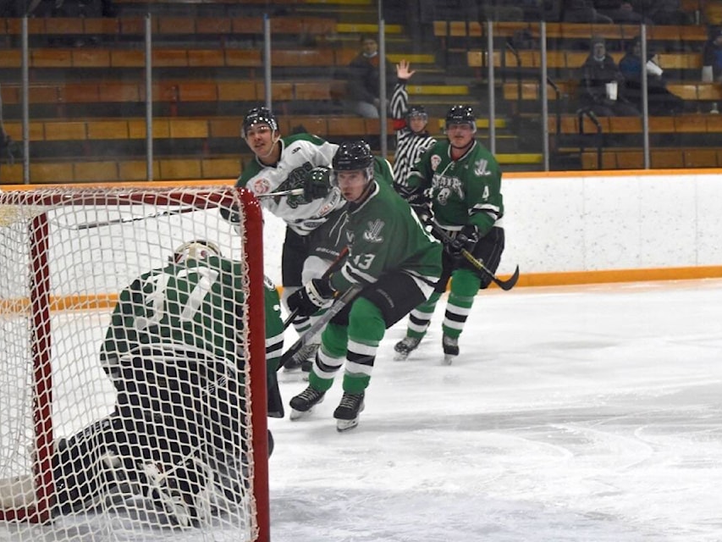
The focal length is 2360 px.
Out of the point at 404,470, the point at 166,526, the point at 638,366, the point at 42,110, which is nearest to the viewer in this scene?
the point at 166,526

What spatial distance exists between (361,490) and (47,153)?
7.55m

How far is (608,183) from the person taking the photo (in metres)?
14.6

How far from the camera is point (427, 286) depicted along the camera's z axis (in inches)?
282

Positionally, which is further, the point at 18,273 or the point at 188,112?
the point at 188,112

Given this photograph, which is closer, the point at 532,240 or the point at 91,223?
the point at 91,223

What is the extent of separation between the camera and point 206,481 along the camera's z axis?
4.73 meters

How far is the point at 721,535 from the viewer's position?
15.1ft

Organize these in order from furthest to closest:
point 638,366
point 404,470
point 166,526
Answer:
point 638,366 > point 404,470 > point 166,526

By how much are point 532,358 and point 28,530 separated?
15.3ft

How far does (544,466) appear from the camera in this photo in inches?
231

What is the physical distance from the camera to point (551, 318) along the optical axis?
37.7 feet

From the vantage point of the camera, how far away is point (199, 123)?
13538 millimetres

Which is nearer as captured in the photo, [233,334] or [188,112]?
[233,334]

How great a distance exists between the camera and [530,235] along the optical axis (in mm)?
14324

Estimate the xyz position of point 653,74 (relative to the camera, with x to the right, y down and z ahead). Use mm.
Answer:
(1915, -1291, 15470)

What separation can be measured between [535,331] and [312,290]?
3.85 meters

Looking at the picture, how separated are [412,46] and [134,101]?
2117mm

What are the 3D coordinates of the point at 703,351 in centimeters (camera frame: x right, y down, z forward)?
(137, 32, 941)

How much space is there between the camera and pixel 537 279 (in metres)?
14.4

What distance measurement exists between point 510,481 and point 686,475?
16.5 inches

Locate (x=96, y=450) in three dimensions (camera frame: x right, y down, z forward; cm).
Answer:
(-55, 37, 486)

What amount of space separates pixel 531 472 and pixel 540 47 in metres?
9.36
